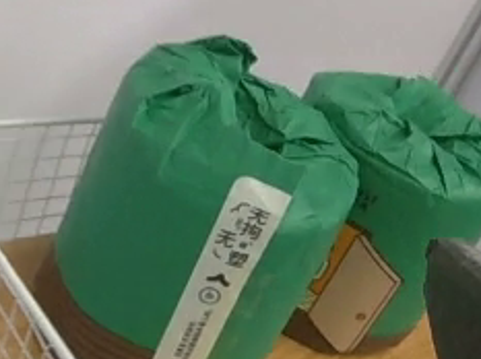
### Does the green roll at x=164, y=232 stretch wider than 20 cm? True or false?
False

